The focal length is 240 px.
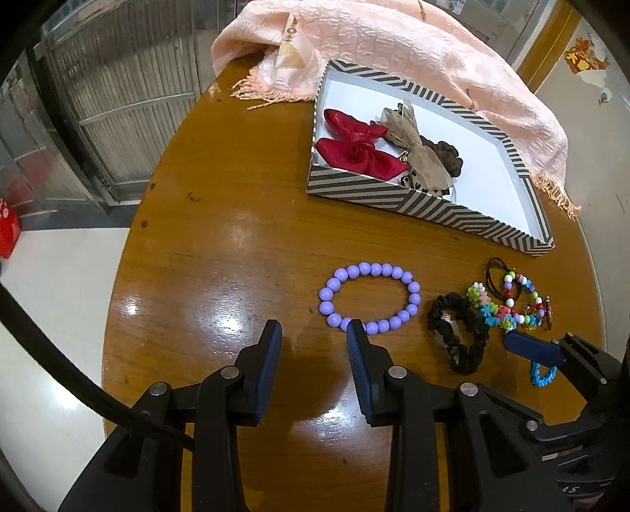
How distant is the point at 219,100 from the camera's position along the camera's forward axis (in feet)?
0.777

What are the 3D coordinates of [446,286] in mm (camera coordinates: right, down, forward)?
(113, 19, 187)

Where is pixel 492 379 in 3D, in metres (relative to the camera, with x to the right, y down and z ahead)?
(0.165, 0.107, 0.161)

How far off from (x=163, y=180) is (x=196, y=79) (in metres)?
0.631

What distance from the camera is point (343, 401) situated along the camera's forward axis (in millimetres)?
143

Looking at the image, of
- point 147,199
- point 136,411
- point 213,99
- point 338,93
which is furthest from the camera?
point 338,93

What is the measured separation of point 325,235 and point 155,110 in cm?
86.9

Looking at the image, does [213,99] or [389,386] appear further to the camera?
[213,99]

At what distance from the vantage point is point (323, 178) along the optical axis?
0.171 m

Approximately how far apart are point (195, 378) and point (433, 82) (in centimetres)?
49.5

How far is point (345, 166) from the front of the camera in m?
0.173

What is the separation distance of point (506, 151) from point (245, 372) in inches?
18.53

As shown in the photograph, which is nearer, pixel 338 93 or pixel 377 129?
pixel 377 129

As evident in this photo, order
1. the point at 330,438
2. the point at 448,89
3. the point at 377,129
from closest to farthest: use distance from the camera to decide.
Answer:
the point at 330,438, the point at 377,129, the point at 448,89

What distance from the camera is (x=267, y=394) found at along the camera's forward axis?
78mm

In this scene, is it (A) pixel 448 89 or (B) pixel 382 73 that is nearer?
(B) pixel 382 73

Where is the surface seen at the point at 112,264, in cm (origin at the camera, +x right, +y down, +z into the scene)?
(-100.1, -0.2, 87.9)

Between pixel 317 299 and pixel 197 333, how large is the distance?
0.086 meters

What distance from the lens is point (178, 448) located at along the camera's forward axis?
4.8 cm

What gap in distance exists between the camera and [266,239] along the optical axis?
0.177m

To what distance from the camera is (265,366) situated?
0.084m

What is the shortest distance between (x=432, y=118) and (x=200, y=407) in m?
0.405

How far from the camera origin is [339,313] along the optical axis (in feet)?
0.539
